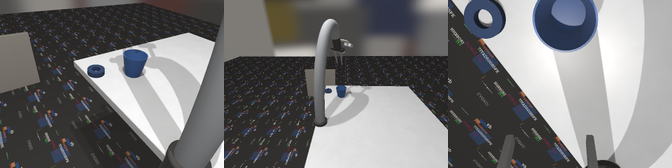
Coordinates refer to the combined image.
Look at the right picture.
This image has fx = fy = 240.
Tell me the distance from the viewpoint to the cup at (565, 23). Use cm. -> The cup at (565, 23) lies at roughly 41 cm from the camera.
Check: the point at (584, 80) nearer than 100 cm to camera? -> Yes.
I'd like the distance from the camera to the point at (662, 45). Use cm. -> Looking through the camera, the point at (662, 45) is about 41 cm away.
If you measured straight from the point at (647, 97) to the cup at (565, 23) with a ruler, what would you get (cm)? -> The vector from the point at (647, 97) to the cup at (565, 23) has a length of 21 cm.
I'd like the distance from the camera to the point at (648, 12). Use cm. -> The point at (648, 12) lies at roughly 39 cm from the camera.
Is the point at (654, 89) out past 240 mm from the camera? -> Yes.
